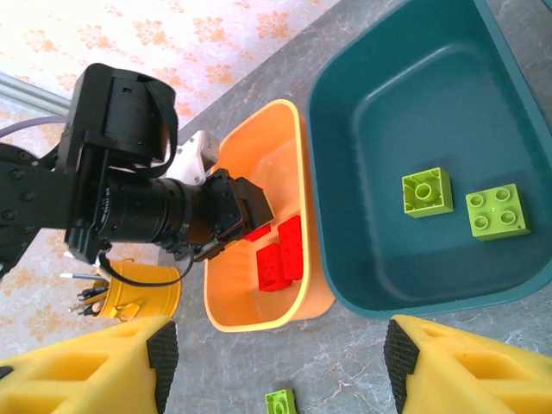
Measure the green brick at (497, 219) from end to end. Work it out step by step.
Actual size ≈ 3.3 cm
Edge pixels: (491, 189), (502, 237)
Apparent size = sqrt((502 - 491)^2 + (237 - 189)^2) = 49 px
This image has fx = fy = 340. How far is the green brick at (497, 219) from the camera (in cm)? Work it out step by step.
Distance from the camera = focal length * actual size / apparent size = 340 * 3.3 / 49 = 22.9 cm
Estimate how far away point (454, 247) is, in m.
0.259
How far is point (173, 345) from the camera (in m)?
0.091
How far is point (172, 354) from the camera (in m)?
0.090
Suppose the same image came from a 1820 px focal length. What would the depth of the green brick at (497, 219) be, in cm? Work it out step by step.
Distance from the camera = focal length * actual size / apparent size = 1820 * 3.3 / 49 = 122.6 cm
